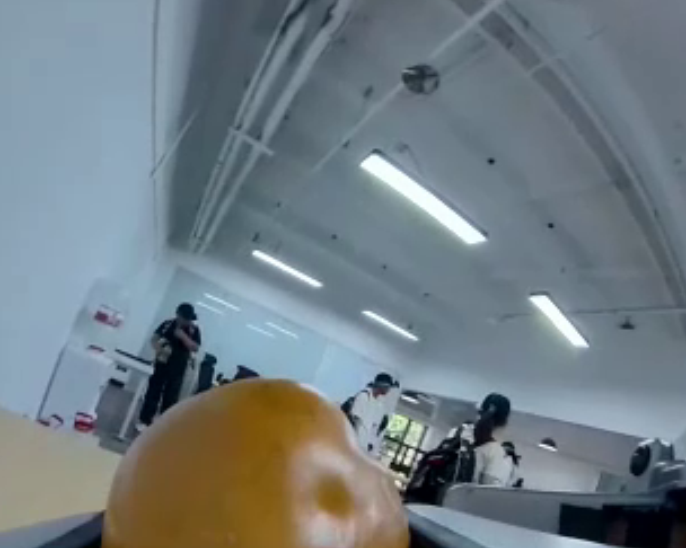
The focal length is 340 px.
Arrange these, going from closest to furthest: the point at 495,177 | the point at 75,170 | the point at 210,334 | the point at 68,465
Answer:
the point at 68,465, the point at 75,170, the point at 495,177, the point at 210,334

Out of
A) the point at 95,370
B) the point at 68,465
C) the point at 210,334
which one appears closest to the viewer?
the point at 68,465

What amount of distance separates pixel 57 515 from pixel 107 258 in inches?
69.99

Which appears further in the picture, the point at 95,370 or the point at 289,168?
the point at 289,168

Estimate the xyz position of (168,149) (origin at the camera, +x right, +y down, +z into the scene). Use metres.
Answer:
(-1.139, -0.901, 2.130)

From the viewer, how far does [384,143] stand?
10.954 ft

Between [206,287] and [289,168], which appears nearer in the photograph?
[289,168]

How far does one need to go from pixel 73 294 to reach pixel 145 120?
93.0 cm

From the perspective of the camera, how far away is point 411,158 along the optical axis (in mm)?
3374

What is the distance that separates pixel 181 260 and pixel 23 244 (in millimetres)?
4495

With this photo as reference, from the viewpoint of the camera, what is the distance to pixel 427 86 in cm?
174.3

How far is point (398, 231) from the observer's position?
4.660 meters

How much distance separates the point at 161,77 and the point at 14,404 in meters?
1.613

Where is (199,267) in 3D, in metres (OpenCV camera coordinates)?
(-2.199, -0.162, 5.029)

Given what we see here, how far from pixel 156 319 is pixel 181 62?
409.1 centimetres

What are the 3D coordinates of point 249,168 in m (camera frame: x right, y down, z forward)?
(-0.738, -0.900, 2.772)

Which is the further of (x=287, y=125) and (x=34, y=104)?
(x=287, y=125)

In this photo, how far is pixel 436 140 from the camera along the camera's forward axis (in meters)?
3.094

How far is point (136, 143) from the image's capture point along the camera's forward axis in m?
1.428

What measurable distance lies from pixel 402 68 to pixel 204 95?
1.469m

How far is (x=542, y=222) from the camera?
3.411m

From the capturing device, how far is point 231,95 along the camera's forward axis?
2822 millimetres

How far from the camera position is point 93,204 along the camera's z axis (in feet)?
3.933
